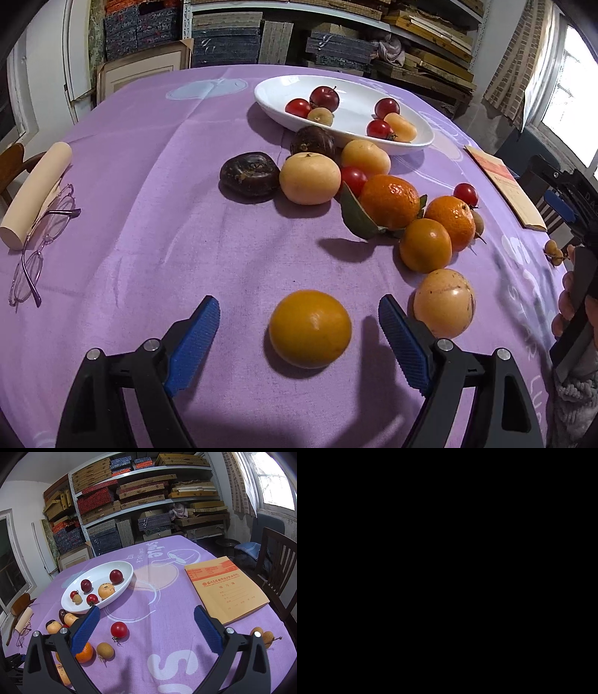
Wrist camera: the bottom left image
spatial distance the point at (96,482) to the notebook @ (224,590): 62.1 in.
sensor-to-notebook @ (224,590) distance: 8.0 in.
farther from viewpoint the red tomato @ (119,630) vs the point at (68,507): The point at (68,507).
